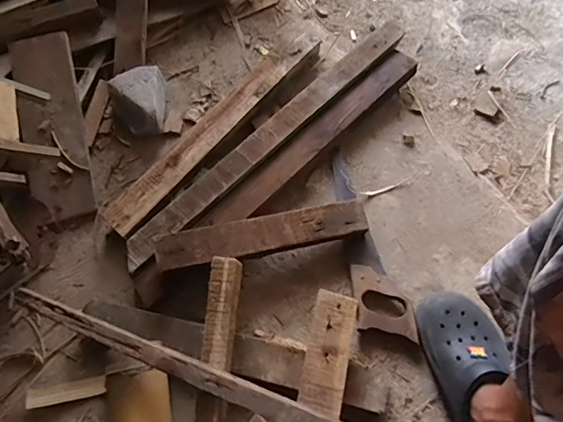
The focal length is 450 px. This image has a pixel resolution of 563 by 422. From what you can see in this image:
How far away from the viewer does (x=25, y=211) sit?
0.85m

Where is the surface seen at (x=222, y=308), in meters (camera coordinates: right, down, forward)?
(-0.088, 0.146, 0.667)

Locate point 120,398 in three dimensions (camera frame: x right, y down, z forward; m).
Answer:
(-0.241, 0.281, 0.664)

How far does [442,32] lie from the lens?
1061mm

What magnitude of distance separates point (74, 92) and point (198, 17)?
1.132ft

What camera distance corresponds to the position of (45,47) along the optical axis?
930mm

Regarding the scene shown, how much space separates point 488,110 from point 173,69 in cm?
69.3

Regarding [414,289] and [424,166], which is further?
[424,166]

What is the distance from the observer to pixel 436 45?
104.3 cm

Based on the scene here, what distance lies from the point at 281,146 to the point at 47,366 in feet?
1.84

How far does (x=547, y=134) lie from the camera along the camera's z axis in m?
0.94

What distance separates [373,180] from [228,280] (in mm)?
358

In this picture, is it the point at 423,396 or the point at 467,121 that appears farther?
the point at 467,121

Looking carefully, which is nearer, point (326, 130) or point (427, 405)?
point (427, 405)

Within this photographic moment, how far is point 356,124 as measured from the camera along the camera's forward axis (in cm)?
91.9

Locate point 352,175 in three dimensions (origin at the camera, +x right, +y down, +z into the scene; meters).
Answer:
(0.137, -0.069, 0.868)

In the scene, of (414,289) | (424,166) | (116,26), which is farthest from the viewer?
(116,26)

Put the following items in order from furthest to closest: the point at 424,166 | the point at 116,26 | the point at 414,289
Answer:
1. the point at 116,26
2. the point at 424,166
3. the point at 414,289

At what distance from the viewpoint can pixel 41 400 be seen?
71.9 cm

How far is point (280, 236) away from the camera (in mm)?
761

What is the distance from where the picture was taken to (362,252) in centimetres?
80.6

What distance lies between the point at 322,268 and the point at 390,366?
7.69 inches

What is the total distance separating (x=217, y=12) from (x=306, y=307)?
71.9 centimetres
